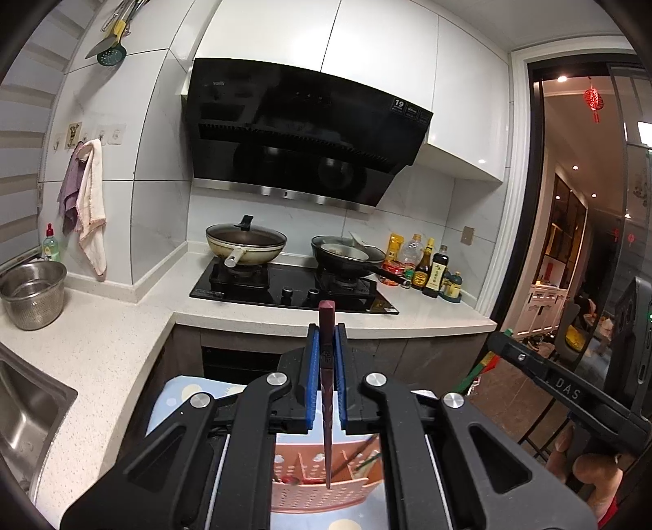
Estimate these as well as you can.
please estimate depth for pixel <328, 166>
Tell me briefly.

40.0 inches from the camera.

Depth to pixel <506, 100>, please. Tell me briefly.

About 33.4 inches from the camera.

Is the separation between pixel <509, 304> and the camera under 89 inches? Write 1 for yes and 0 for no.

1

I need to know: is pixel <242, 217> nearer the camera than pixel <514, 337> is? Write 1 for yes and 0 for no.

1

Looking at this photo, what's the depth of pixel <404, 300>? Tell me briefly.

Pixel <404, 300> sits about 42.7 inches away.

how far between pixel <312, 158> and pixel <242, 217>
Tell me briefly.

I get 17.3 inches.

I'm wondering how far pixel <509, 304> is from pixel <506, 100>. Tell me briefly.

I'd say 42.8 inches.

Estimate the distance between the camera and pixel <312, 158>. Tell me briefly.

I'd estimate 38.6 inches.

